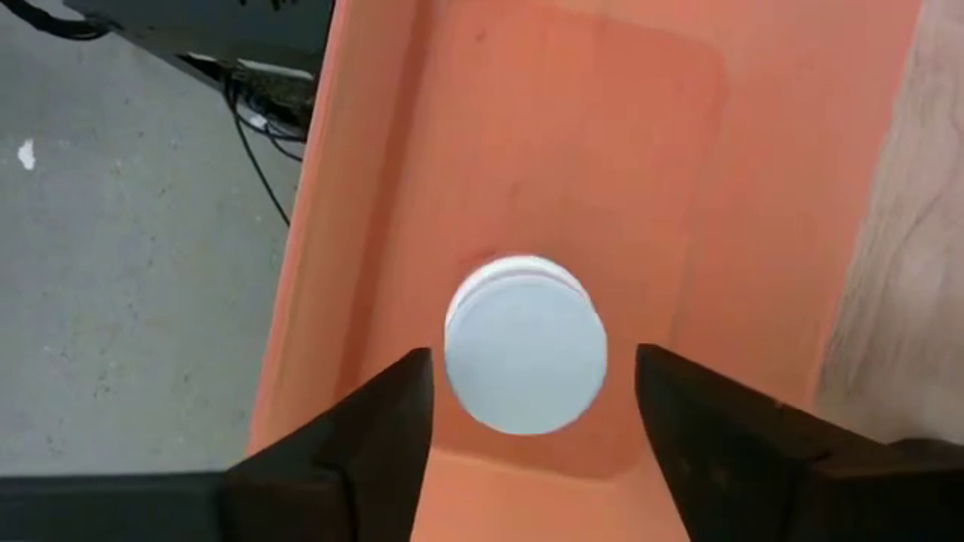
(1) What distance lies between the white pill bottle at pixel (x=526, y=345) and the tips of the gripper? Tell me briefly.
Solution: The distance separating the white pill bottle at pixel (x=526, y=345) from the fingertips is 0.7 cm.
